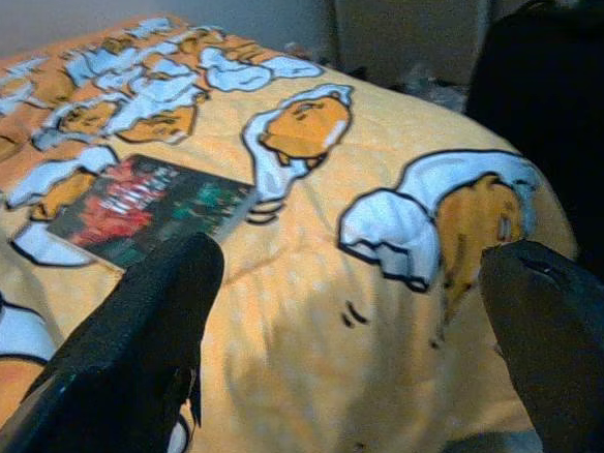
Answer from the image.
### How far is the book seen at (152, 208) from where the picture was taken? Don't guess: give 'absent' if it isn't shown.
Its depth is about 47.2 centimetres.

